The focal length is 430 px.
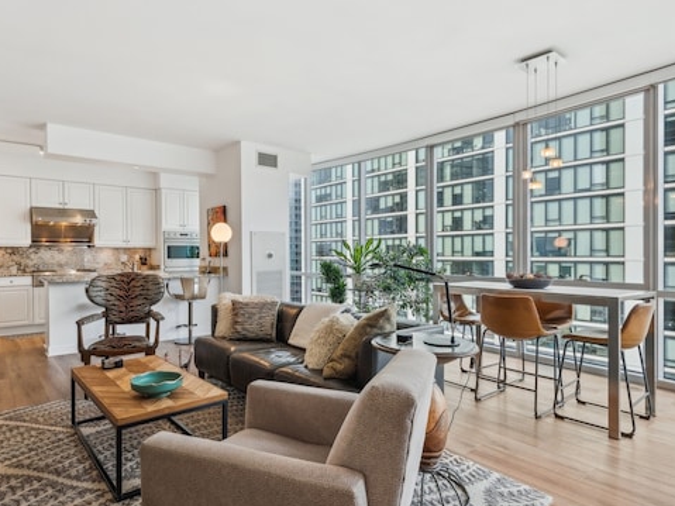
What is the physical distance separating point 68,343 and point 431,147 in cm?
509

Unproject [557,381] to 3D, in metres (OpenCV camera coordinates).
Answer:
(1.70, 1.00, 3.58)

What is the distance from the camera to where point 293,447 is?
1729mm

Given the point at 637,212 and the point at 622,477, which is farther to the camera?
the point at 637,212

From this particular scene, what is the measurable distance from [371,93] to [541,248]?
2434 millimetres

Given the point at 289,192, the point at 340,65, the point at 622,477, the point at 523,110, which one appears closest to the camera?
the point at 622,477

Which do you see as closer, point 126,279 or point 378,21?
point 378,21

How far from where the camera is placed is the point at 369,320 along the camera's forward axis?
2.70m

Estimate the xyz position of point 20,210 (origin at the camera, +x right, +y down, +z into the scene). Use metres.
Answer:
(-4.75, -0.63, 6.08)

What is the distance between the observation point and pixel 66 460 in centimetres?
232

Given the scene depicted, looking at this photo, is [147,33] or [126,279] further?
[126,279]

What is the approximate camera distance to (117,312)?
158 inches

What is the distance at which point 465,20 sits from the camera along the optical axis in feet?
9.75

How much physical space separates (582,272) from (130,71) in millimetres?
4597

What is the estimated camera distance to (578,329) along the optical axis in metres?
3.61

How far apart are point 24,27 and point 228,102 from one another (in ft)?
6.14

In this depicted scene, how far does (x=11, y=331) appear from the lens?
6002 millimetres

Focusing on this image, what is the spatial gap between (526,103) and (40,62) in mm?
4497

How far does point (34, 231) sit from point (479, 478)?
6725mm

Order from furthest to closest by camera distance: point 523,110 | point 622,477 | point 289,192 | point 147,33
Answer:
point 289,192
point 523,110
point 147,33
point 622,477

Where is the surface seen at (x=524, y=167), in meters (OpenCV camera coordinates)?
(2.00, -0.93, 4.90)

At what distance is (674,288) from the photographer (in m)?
3.97

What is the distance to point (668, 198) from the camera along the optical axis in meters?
4.01
